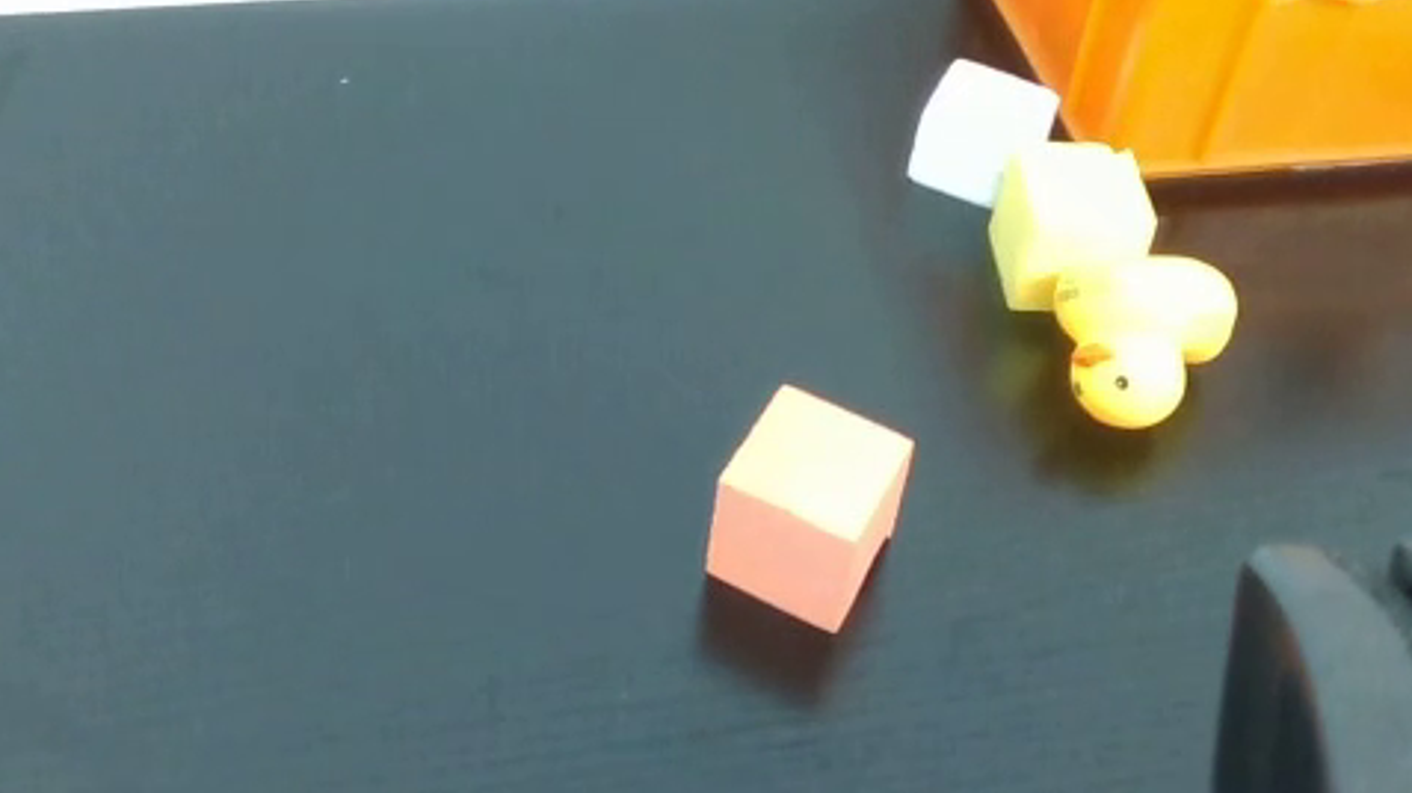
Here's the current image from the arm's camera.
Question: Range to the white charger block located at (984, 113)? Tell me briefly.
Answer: Somewhere near 21.9 in.

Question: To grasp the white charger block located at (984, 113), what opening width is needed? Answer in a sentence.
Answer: It measures about 1.3 in.

